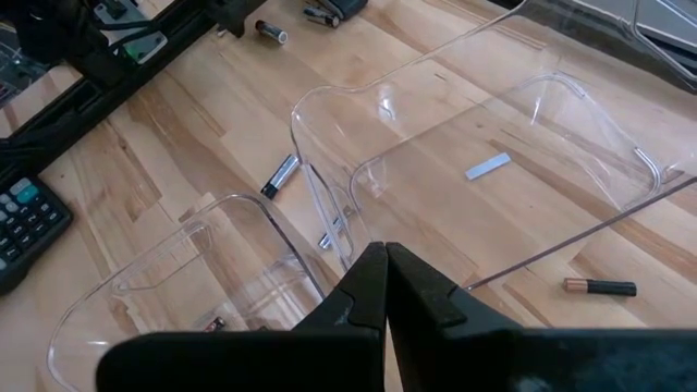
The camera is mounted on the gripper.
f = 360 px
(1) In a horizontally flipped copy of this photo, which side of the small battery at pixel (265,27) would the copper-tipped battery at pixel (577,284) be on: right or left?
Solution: left
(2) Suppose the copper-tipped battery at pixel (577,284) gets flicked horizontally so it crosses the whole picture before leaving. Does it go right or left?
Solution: left
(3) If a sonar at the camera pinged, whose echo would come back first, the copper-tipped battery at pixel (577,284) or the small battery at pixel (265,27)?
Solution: the copper-tipped battery
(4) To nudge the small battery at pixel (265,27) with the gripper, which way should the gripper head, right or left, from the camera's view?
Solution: left
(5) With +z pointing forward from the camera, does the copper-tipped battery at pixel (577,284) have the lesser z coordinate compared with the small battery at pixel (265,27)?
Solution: yes
